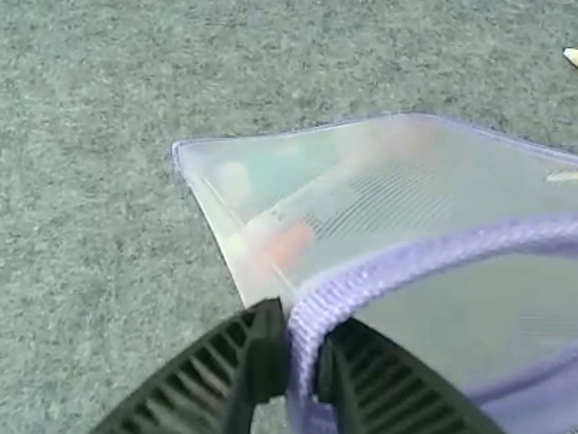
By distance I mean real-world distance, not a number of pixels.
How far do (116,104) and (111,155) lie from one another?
25 mm

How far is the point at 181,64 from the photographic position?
30.4 cm

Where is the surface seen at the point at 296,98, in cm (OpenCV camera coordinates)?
(0.4, -5.5, 29.7)

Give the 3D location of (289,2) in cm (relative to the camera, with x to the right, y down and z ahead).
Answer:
(0.0, -10.5, 31.4)

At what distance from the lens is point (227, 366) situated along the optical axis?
0.112m

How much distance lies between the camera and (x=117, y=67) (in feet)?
0.997

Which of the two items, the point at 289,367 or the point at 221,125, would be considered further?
the point at 221,125

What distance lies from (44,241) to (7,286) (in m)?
0.023

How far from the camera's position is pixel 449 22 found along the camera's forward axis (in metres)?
0.309

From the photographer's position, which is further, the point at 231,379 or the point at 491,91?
the point at 491,91

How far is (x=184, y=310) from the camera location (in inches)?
10.50

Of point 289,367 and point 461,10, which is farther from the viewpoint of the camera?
point 461,10

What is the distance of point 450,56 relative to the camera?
30.3 cm

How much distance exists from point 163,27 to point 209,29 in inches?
0.87

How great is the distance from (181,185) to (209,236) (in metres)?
0.027

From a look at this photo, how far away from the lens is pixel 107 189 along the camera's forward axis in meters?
0.285

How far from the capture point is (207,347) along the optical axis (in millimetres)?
117

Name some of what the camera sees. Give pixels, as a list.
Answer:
- purple pouch (450, 238)
